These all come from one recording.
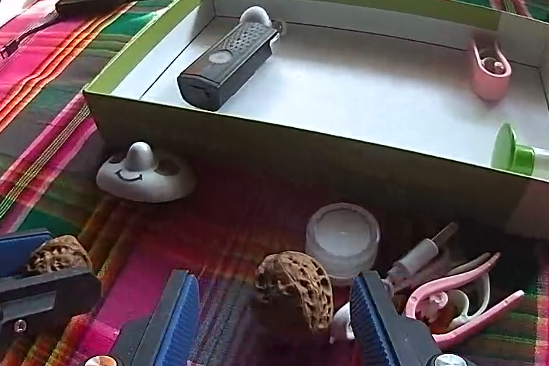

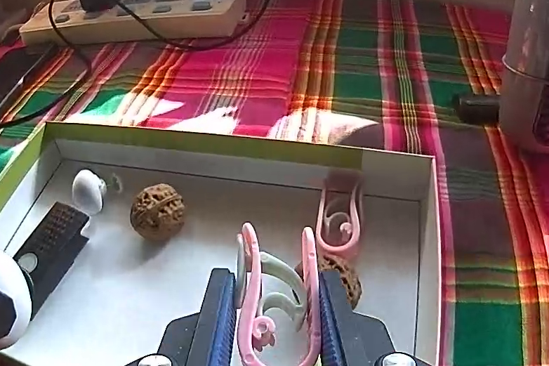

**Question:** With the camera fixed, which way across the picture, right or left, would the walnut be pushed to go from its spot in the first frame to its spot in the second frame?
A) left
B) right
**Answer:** A)

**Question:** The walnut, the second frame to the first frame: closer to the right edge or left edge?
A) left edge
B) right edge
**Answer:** B)

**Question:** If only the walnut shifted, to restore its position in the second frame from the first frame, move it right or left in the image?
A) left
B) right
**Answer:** A)

